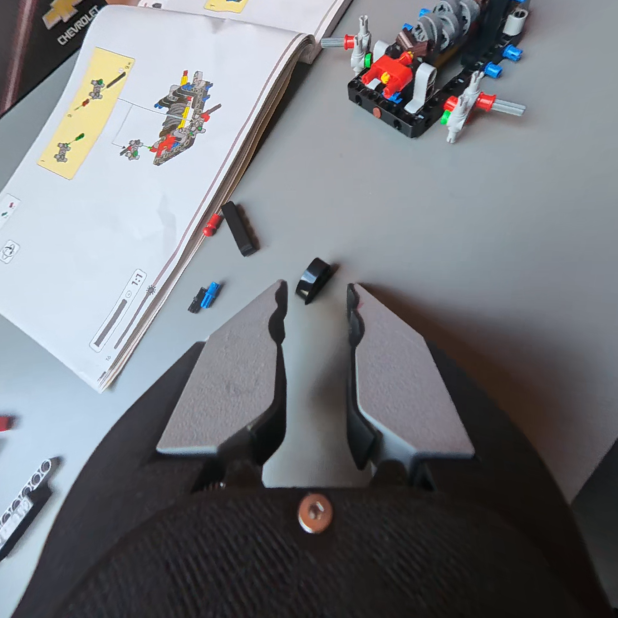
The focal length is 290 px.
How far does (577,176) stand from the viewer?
0.468 feet

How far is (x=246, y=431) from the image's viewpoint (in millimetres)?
67

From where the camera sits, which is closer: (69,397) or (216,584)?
(216,584)

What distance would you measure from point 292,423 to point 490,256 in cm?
13.1

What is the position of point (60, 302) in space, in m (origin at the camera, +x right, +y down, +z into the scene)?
(-0.165, -0.004, 0.197)

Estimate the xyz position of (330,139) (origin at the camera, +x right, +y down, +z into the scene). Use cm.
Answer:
(1.4, -10.8, 18.5)

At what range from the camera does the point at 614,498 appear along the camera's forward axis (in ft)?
0.617

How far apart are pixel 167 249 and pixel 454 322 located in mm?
171

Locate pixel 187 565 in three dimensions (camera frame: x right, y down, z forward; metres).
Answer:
(-0.019, 0.039, 0.044)

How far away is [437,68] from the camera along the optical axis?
17.7 cm

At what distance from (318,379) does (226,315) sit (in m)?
0.065

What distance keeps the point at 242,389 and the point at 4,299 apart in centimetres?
23.9

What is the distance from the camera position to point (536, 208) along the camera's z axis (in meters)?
0.143

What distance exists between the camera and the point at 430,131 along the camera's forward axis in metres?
0.169

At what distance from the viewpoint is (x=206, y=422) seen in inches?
2.74

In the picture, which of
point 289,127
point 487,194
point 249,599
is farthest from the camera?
point 289,127

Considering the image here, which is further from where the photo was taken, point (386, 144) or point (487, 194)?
point (386, 144)

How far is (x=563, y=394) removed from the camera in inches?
4.74

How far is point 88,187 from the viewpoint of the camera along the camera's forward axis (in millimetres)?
219

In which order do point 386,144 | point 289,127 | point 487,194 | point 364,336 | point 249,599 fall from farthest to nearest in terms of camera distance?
1. point 289,127
2. point 386,144
3. point 487,194
4. point 364,336
5. point 249,599

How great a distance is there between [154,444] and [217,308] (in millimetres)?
112

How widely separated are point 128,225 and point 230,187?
74 millimetres
